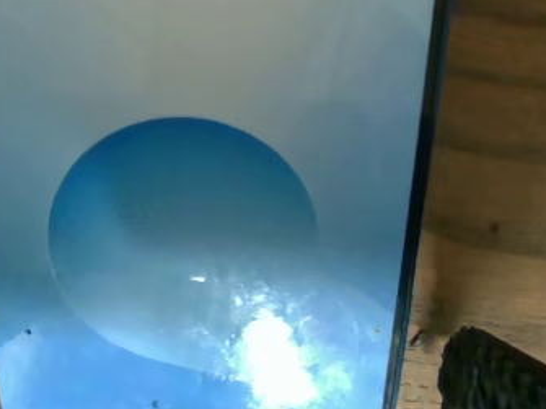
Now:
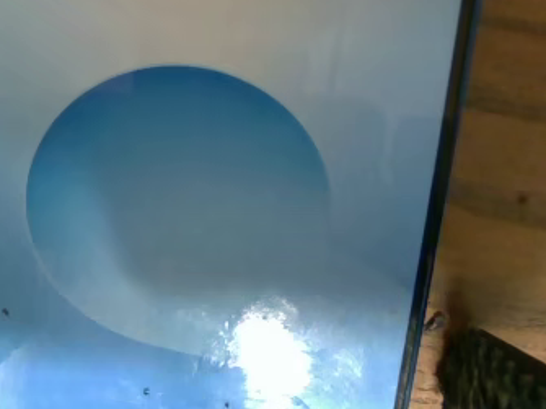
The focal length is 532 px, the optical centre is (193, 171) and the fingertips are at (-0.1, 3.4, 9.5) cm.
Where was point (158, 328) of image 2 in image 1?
[164, 346]
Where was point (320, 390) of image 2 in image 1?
[313, 402]
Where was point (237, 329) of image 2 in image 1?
[237, 347]
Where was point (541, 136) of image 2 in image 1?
[509, 171]
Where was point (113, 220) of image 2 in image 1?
[126, 248]
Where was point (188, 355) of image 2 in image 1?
[192, 370]
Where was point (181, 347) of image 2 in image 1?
[186, 363]
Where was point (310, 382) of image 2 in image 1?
[304, 394]
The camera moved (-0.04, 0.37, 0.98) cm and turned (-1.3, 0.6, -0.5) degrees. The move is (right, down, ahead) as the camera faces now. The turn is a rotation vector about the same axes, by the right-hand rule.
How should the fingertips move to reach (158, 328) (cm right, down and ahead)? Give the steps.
Match in image 1: (164, 346)
Lens distortion: small
With the camera's turn undone = (164, 346) rotated by (1.3, -0.6, 0.5) degrees = (157, 333)
Shift in y = 333 - 328 = 5 px, too small to triangulate
Depth by eye ≈ 8.3 cm
Right of the camera = (x - centre x) × depth / focal length = (158 - 193) × 8.3 / 532 = -0.5 cm
Down from the camera = (y - centre y) × depth / focal length = (328 - 171) × 8.3 / 532 = 2.4 cm
From the fingertips = (right, down, depth) - fingertips = (-0.5, 2.4, 8.3) - (-0.1, 3.4, 9.5) = (-0.4, -1.0, -1.2) cm
Would closing now pinch that exact spot? maybe
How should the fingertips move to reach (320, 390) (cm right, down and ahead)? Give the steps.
Match in image 1: (313, 402)
Lens distortion: small
With the camera's turn undone = (313, 402) rotated by (1.3, -0.6, 0.5) degrees = (304, 388)
Shift in x = 304 - 320 = -16 px
Pixels from centre = 304 - 193 = 111 px
Depth = (focal length × move right - pixels from centre × move ahead) / shift = (532 × (-0.04) - 111 × 0.98) / (-16) = (-21.28 - 108.78) / (-16) = -130.06 / (-16) = 8.1 cm
Right of the camera = (x - centre x) × depth / focal length = (320 - 193) × 8.1 / 532 = 1.9 cm
Down from the camera = (y - centre y) × depth / focal length = (390 - 171) × 8.1 / 532 = 3.3 cm
From the fingertips = (right, down, depth) - fingertips = (1.9, 3.3, 8.1) - (-0.1, 3.4, 9.5) = (2.0, -0.1, -1.4) cm
Would closing now pinch that exact spot? maybe
